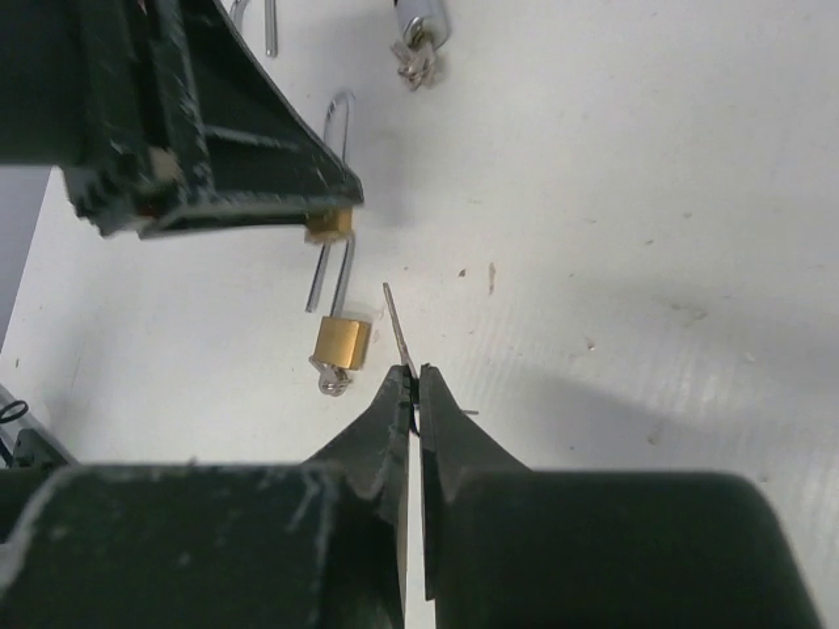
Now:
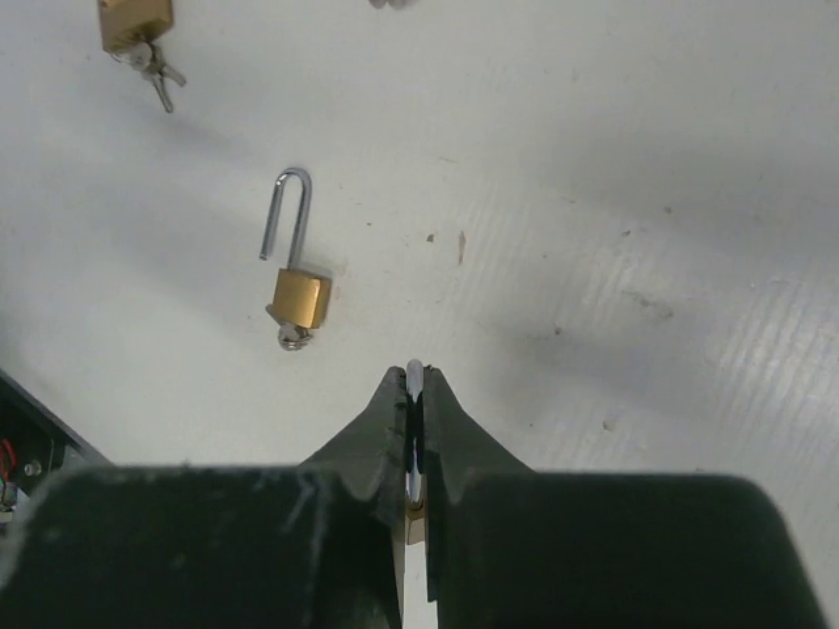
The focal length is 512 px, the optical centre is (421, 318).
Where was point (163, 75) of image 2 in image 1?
hidden
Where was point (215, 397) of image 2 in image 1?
[257, 454]
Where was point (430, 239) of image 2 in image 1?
[462, 274]
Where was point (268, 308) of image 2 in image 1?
[310, 358]
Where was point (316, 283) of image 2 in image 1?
[356, 325]
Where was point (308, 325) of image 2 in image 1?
[347, 366]
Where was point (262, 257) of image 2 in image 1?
[308, 310]
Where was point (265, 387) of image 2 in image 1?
[304, 437]
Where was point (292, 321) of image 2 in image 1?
[333, 363]
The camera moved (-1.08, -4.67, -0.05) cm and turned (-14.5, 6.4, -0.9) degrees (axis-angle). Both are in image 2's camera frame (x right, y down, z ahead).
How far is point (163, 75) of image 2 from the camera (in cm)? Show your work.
In image 1: hidden, so can't triangulate
Depth by eye ~ 31.9 cm
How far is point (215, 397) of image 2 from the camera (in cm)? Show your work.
In image 1: (257, 454)
Lens distortion: small
Corrected for the turn = (257, 454) rotated by (14.5, -6.4, 0.9) degrees = (197, 321)
Shift in y = 321 - 397 = -76 px
Pixels from centre = 321 - 318 = 3 px
Depth = (focal length * move down - pixels from centre * move ahead) / shift = (512 * (-4.67) - 3 * (-0.05)) / (-76) = (-2391.04 - (-0.15)) / (-76) = -2390.89 / (-76) = 31.5 cm
